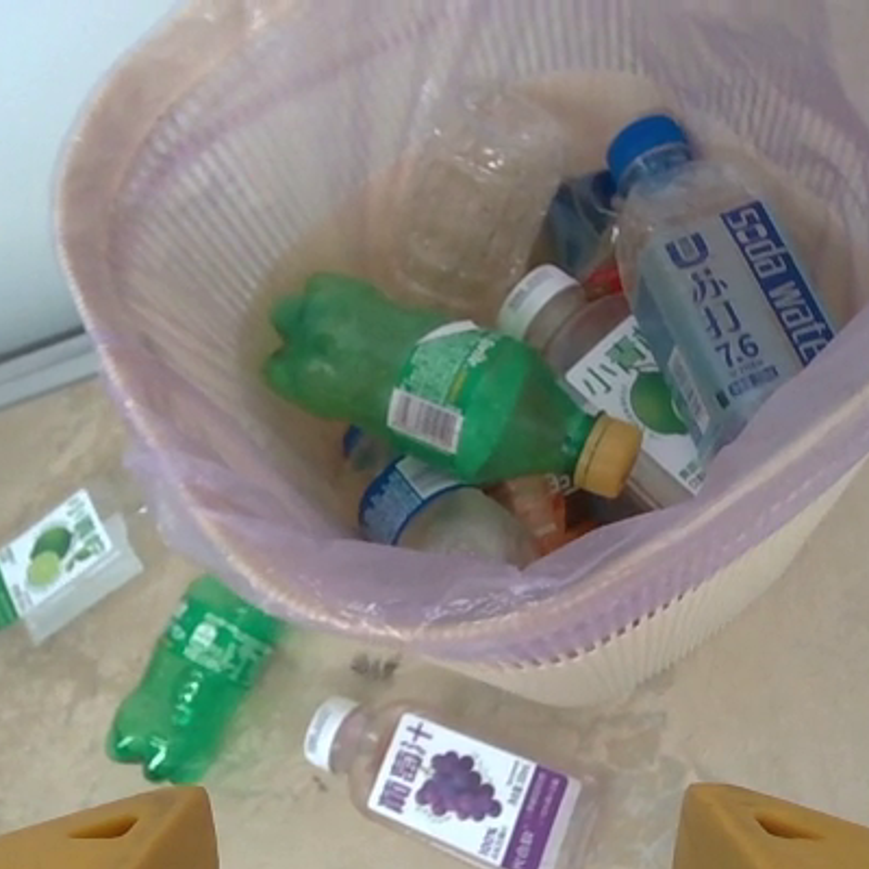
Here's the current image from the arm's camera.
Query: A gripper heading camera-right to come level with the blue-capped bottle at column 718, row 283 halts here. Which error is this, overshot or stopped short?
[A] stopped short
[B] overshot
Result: [A]
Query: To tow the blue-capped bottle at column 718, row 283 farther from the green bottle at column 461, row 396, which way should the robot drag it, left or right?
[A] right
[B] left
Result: [A]
